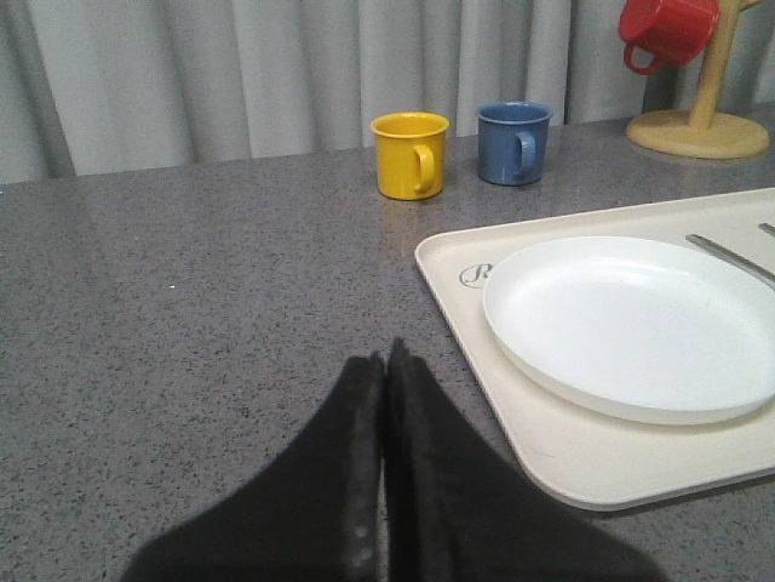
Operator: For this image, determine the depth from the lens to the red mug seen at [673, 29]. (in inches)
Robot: It's 24in away.
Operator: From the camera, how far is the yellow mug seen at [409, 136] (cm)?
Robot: Somewhere near 55cm.
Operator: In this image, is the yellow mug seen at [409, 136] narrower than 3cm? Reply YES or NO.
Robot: NO
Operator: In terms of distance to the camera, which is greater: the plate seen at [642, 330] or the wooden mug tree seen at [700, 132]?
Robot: I'd go with the wooden mug tree.
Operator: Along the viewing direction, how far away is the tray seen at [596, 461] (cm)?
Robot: I'd say 30cm.
